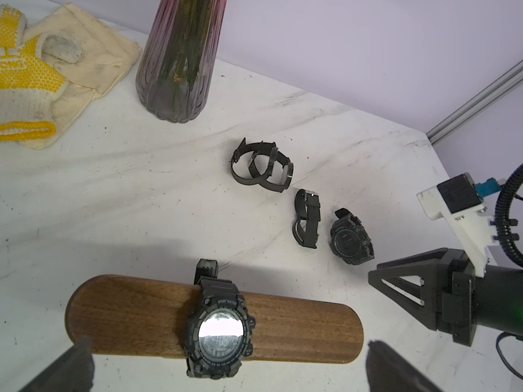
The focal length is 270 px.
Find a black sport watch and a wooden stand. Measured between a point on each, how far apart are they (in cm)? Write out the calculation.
Black sport watch: at (219, 334), depth ≈ 19.6 cm
Wooden stand: at (132, 312), depth ≈ 19.2 cm
Gap in the image plane ≈ 6.3 cm
Depth gap = 19.6 − 19.2 = 0.4 cm
Distance = √(gap in the image plane² + depth gap²) = √(6.3² + 0.4²) = 6.3 cm
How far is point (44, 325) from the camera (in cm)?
23.7
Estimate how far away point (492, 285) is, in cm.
25.6
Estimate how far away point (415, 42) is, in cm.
57.0
